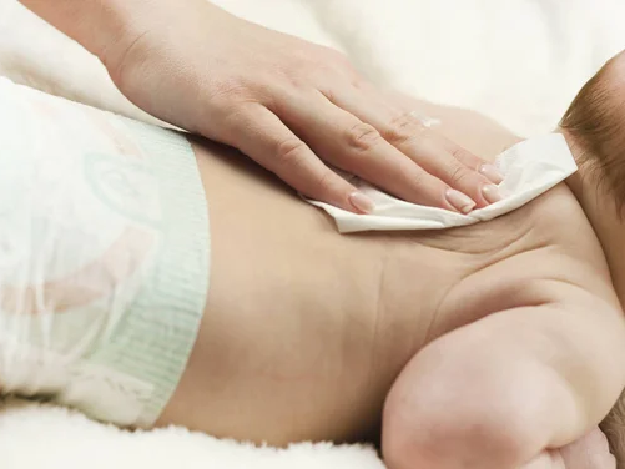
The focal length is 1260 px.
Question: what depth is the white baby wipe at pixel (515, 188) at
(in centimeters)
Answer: ~54.2 centimeters

